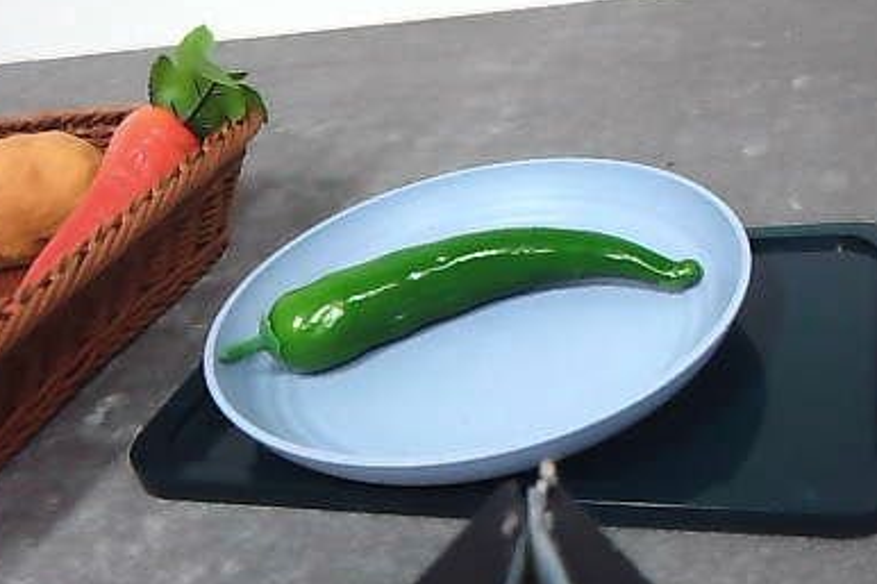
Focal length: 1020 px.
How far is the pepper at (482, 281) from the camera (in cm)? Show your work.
Actual span ≈ 14.5 cm
Edge pixels: (260, 332), (641, 246)
Span in pixels = √((641 − 260)² + (332 − 246)²) = 391 px
Distance = focal length × actual span / span in pixels = 1020 × 14.5 / 391 = 37.8 cm
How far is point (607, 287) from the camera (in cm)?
39.7
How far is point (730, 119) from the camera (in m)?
0.530
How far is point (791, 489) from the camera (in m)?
0.289
